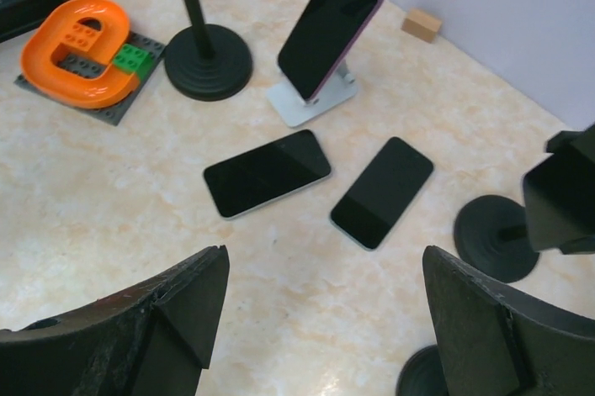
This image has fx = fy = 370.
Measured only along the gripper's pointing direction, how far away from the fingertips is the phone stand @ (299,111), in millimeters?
316 millimeters.
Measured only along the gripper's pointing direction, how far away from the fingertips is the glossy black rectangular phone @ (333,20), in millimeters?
310 millimeters.
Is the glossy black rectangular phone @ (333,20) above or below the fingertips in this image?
Above.
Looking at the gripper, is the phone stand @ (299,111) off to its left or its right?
Left.
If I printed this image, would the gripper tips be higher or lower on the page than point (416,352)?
Higher.
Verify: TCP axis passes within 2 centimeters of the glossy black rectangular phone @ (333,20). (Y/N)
N.
